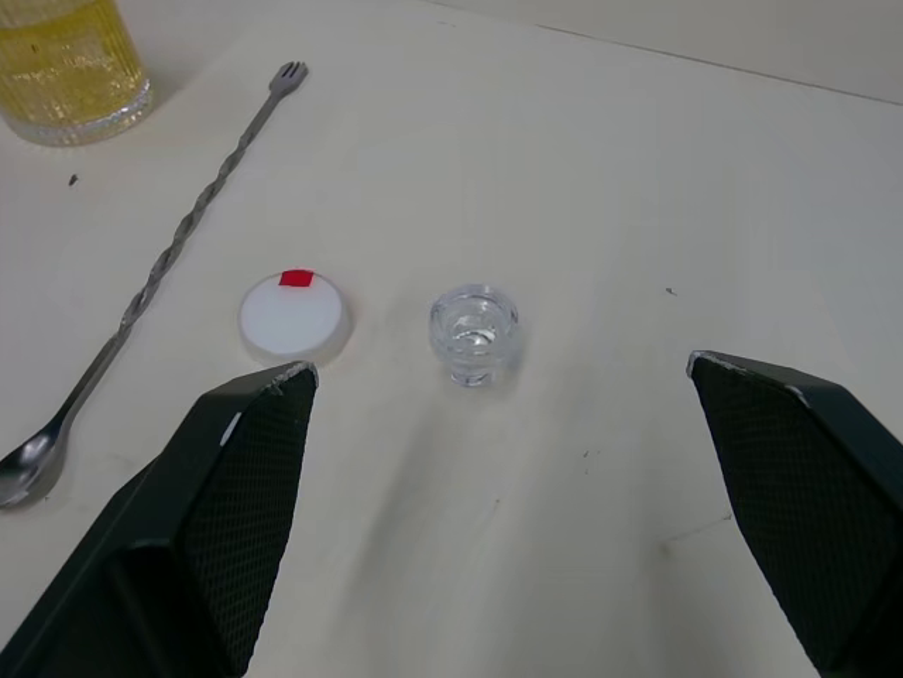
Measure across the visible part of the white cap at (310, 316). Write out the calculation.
Physical span ≈ 3.8 cm
Edges: (237, 318), (350, 315)
Span in the image = √((350 − 237)² + (318 − 315)²) = 113 px
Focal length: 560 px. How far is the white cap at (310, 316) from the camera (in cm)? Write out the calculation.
Depth = focal length × physical span ÷ span in the image = 560 × 3.8 ÷ 113 = 18.8 cm
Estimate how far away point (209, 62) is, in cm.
29.8
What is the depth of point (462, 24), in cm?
33.2
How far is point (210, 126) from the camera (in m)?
0.264
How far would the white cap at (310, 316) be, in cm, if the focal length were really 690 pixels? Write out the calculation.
Depth = focal length × physical span ÷ span in the image = 690 × 3.8 ÷ 113 = 23.2 cm
